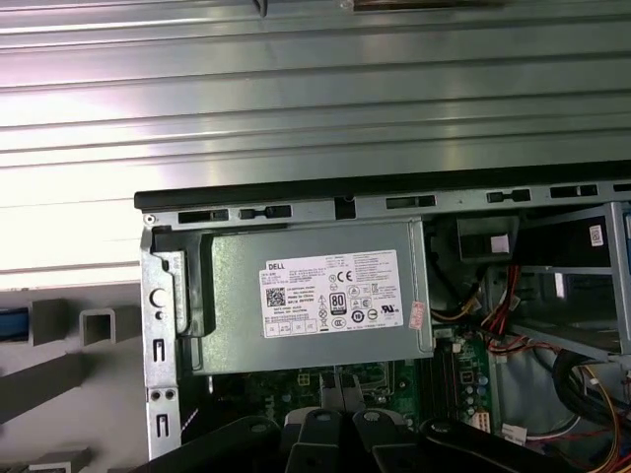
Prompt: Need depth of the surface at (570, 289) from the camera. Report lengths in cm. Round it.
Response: 37 centimetres

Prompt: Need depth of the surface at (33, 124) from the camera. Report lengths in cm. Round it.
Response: 38 centimetres

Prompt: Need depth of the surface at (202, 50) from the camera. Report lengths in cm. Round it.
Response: 39 centimetres

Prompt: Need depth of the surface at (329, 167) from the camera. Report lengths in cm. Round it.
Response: 38 centimetres

